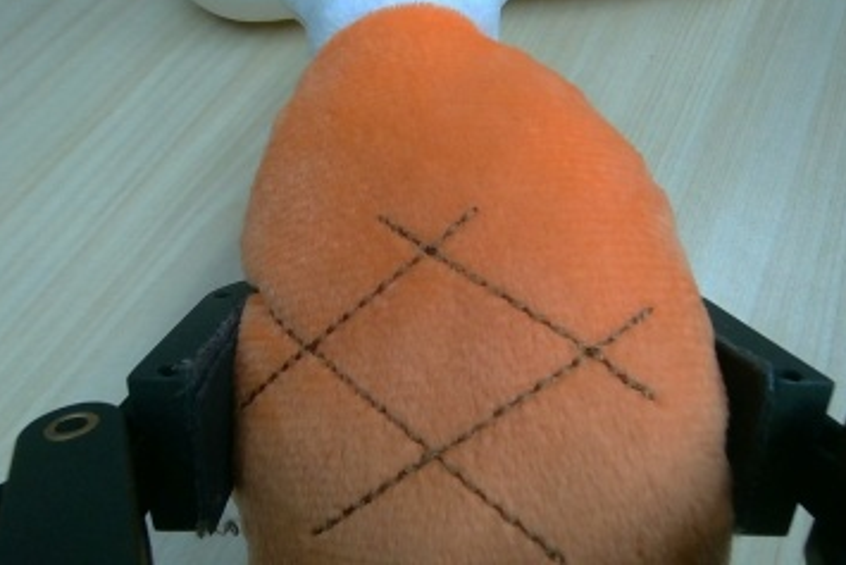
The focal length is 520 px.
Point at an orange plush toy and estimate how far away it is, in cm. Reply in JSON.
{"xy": [482, 394], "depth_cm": 6.2}
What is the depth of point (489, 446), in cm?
6.1
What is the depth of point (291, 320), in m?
0.071
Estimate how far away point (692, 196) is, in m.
0.166
